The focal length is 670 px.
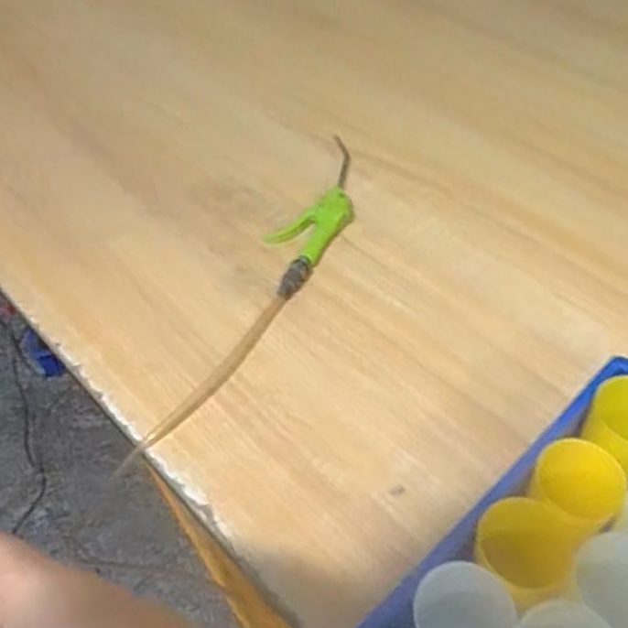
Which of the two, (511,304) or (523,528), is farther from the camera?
(511,304)

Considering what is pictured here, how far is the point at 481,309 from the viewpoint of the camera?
28.48 inches

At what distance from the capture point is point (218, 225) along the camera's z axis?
2.623 ft

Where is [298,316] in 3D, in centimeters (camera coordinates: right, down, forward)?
(-1.6, 0.2, 72.3)

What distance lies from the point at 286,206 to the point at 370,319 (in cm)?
21.1

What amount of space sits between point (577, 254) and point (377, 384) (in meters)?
0.283

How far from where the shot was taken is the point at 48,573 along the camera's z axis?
244mm

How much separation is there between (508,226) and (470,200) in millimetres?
59

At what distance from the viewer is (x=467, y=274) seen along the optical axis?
29.45 inches

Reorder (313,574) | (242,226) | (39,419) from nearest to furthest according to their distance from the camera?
1. (313,574)
2. (242,226)
3. (39,419)

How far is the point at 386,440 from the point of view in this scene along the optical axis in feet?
2.072

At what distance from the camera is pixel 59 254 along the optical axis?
0.924 meters

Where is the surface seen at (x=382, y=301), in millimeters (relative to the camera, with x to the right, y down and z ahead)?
(75, -14, 736)

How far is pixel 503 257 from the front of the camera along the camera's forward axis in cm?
75.4

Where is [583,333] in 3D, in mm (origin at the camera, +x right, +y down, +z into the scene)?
(281, 21, 701)

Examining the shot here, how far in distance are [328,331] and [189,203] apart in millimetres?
265

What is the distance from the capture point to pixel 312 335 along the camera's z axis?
28.02 inches

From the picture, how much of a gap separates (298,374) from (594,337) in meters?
0.309

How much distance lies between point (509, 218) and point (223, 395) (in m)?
0.397

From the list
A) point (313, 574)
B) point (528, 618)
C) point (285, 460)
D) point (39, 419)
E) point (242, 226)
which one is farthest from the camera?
point (39, 419)

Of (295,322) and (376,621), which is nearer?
(376,621)

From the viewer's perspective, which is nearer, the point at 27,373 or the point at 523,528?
the point at 523,528

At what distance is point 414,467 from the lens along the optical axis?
2.017ft
